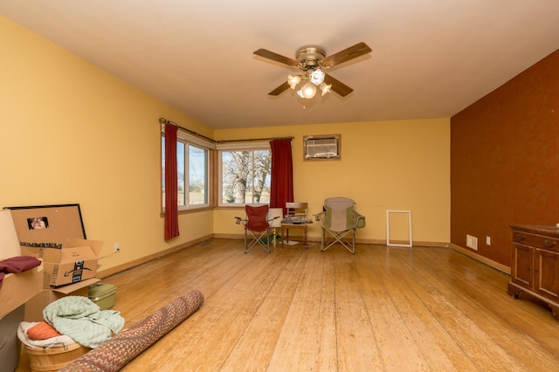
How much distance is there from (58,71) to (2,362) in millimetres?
2360

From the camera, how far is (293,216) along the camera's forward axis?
16.0 feet

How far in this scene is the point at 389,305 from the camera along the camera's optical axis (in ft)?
7.25

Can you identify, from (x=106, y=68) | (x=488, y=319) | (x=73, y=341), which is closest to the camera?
(x=73, y=341)

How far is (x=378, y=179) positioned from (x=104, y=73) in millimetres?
4487

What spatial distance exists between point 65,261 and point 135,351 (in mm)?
954

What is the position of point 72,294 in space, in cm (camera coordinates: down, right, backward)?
(83, -158, -192)

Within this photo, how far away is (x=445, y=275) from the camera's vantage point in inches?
118

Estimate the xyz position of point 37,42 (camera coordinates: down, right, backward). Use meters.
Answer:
(-1.25, -2.10, -2.18)

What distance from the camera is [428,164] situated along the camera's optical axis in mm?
4617

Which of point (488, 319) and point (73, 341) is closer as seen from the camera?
point (73, 341)

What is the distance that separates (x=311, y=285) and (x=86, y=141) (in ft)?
9.30

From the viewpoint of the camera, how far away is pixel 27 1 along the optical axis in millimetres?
1778

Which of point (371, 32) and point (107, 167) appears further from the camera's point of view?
point (107, 167)

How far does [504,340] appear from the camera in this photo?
5.53 ft

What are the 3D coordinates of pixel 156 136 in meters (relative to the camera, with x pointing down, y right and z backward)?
(-0.73, -1.80, -3.69)

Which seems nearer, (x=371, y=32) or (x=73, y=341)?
(x=73, y=341)

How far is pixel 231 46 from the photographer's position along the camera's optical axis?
7.61 feet

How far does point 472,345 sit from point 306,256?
7.97ft

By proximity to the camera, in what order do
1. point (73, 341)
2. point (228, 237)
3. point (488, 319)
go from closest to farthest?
point (73, 341) → point (488, 319) → point (228, 237)

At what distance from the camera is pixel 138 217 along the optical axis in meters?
3.35

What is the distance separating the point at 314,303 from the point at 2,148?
2.84 metres

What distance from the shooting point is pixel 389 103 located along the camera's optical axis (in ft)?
12.5
